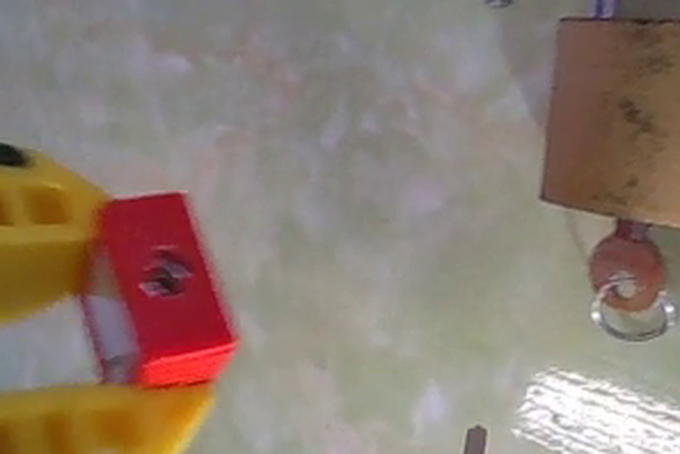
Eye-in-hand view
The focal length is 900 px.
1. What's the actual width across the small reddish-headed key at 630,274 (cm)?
approximately 1.6 cm
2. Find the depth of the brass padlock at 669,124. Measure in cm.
approximately 17.1 cm
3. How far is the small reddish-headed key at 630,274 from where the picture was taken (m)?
approximately 0.191 m
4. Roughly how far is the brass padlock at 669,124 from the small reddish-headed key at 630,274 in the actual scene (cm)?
approximately 3.4 cm
